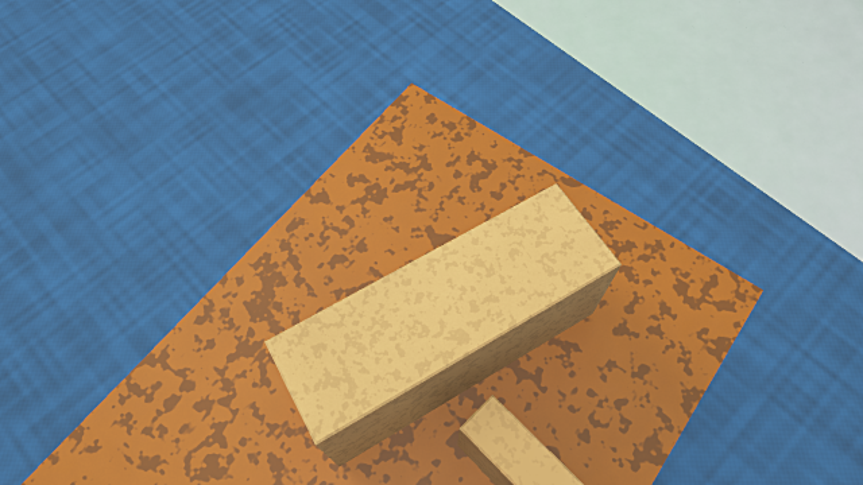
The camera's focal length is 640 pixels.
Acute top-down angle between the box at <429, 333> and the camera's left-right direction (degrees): 31
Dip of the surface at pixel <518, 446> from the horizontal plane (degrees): 0
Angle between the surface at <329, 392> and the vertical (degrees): 90
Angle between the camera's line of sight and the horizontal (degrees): 64
